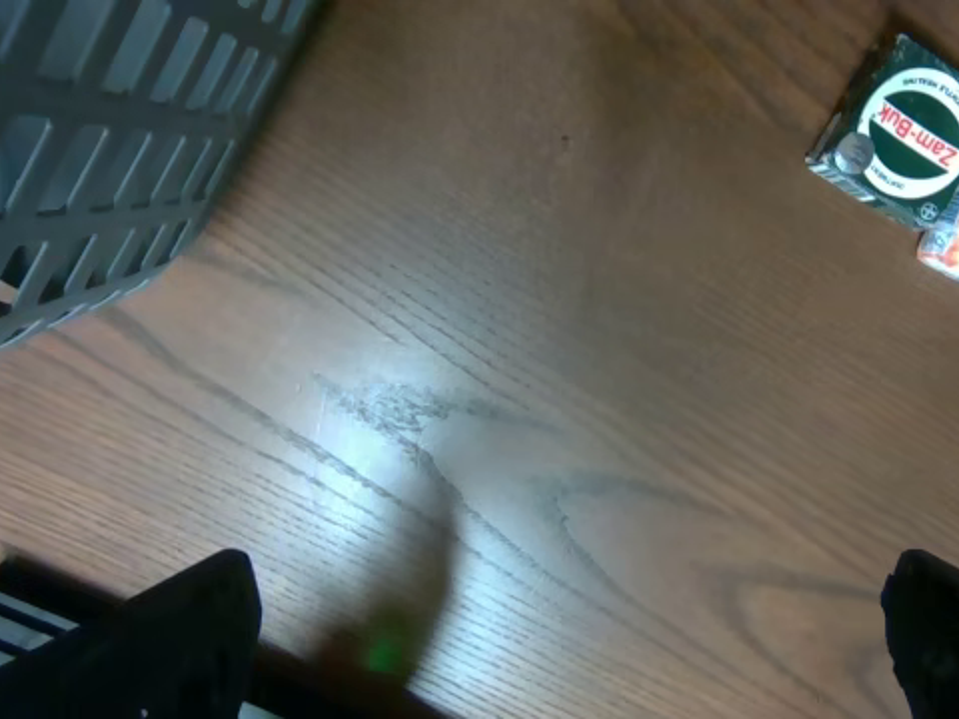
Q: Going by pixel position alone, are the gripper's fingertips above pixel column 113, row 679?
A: yes
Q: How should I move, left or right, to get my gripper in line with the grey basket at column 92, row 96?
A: left
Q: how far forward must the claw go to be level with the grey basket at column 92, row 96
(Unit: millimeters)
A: 104 mm
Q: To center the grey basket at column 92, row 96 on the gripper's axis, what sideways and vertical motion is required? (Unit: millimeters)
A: left 119 mm and up 61 mm
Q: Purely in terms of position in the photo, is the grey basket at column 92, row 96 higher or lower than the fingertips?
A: higher
